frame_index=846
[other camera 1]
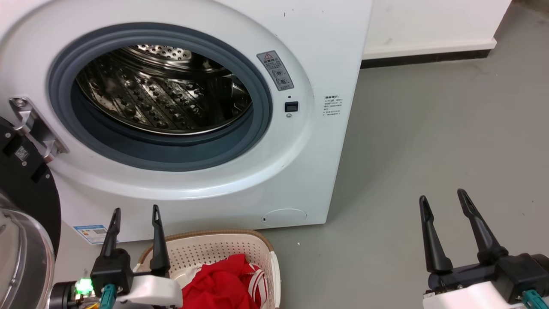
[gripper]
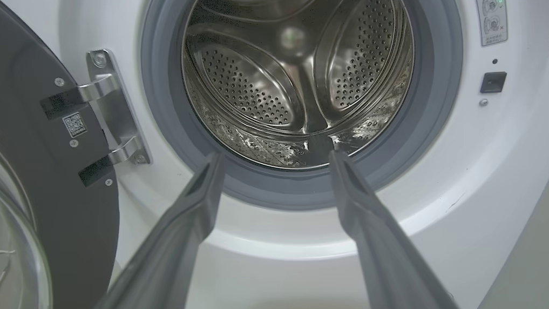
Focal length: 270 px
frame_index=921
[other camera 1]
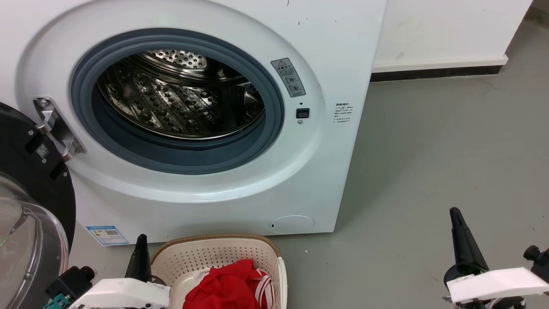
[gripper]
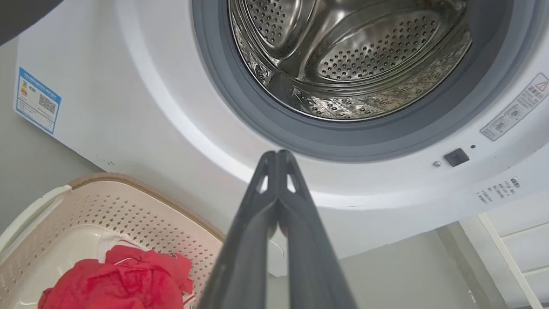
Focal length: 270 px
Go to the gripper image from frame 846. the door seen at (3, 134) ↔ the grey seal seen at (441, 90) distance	396 mm.
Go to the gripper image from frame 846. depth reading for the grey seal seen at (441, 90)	272 mm.
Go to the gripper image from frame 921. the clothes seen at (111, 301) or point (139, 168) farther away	Point (139, 168).
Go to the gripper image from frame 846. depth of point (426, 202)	353 mm.
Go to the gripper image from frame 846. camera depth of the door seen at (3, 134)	203 mm.
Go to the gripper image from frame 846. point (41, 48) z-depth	219 mm.
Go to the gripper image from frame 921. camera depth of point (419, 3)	545 mm.
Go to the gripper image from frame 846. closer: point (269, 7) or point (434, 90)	Point (434, 90).
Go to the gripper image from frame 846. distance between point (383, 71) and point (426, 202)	404 mm.
